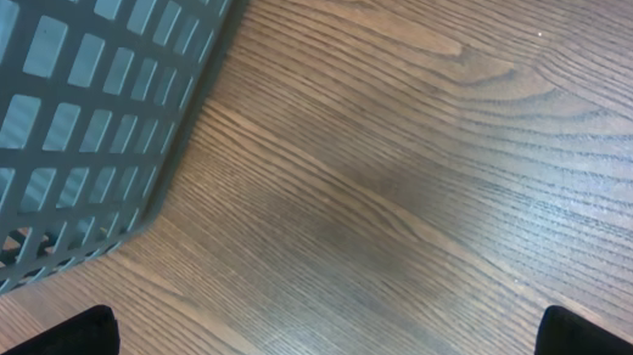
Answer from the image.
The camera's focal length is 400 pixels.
(1) Report the depth value at point (74, 137).
Solution: Around 0.208 metres
(2) Depth of point (151, 225) from the viewer?
Solution: Around 0.355 metres
(3) point (418, 231) or point (63, 180) nearer to camera
Solution: Point (63, 180)
(4) What distance is point (287, 258) from the camera at?
Solution: Around 0.318 metres
(5) How far back from the lens is point (622, 225)?
Solution: Around 0.254 metres
(6) Camera-to-point (343, 281) range?
Solution: Around 0.305 metres
